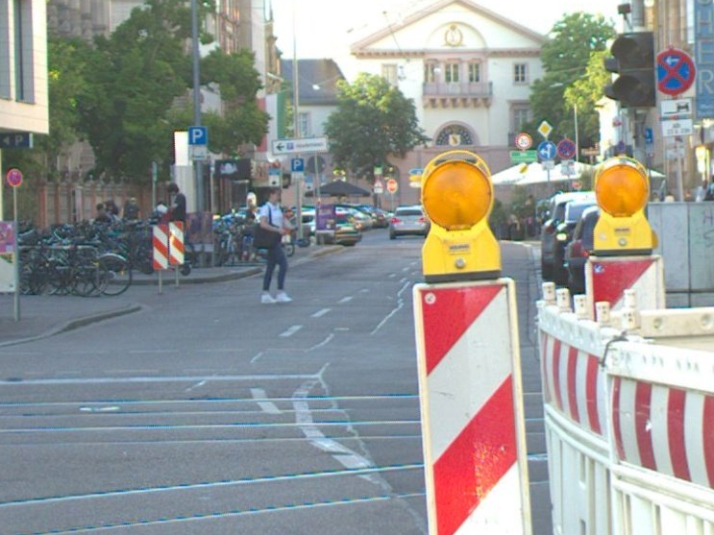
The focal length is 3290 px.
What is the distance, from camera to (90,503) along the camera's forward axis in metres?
15.9

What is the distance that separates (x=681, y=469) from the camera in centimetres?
902

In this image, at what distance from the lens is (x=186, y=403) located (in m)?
23.2

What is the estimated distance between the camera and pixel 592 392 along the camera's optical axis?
1092cm

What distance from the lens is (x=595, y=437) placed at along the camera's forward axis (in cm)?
1107

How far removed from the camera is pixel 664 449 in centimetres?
932

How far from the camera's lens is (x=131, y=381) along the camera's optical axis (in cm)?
2609

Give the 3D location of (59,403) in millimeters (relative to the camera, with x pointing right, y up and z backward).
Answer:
(-2118, -960, -23451)

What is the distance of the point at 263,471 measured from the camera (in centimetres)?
1761

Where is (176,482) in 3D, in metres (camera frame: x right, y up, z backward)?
(-0.93, -1.10, -16.99)

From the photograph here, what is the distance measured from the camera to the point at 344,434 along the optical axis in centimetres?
1977

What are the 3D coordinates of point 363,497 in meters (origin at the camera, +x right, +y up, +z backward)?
(0.03, -1.10, -15.86)
